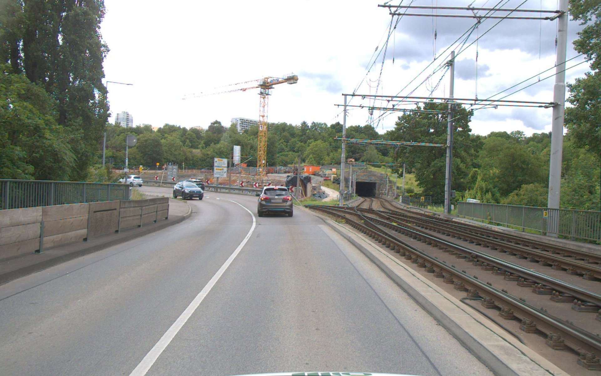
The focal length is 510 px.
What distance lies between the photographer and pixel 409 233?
1830cm

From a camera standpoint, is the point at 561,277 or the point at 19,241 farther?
the point at 561,277

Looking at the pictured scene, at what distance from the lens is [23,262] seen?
8.37 metres

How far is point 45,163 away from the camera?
65.1 ft

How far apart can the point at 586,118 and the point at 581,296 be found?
33.0 meters

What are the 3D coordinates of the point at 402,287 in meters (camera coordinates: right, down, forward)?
(1.53, 1.53, 7.94)

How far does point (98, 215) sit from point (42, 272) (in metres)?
3.57

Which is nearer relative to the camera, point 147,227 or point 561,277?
point 561,277

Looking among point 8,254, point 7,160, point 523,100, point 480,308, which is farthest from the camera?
point 523,100

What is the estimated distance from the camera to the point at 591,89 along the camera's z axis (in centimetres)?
3442

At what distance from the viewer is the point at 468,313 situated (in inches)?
227

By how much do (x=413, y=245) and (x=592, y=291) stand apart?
606cm

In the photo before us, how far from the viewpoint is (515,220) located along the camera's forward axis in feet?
73.2

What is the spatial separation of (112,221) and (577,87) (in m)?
34.3

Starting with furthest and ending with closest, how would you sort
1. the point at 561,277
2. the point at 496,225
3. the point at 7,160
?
the point at 496,225
the point at 7,160
the point at 561,277

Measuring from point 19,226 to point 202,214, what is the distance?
1884 centimetres

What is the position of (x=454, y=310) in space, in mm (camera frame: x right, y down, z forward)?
(1774, 1414, 5996)

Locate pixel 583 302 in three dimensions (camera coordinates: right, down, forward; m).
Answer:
(3.90, 1.58, 7.11)

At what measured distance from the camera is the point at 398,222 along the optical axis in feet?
77.5

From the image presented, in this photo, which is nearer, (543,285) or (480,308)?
(480,308)

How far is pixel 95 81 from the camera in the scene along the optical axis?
26851mm

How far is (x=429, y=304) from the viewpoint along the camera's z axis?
21.4 ft

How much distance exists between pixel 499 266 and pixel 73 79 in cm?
2144
